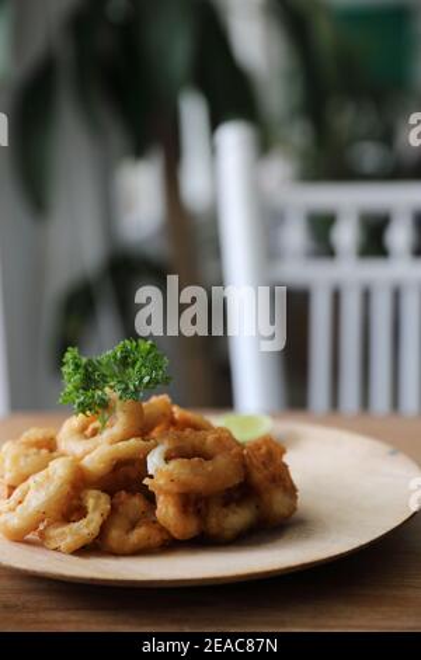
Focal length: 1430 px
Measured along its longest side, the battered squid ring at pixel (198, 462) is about 5 cm.
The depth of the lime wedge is 98 cm.
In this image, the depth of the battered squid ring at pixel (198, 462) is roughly 76 cm.
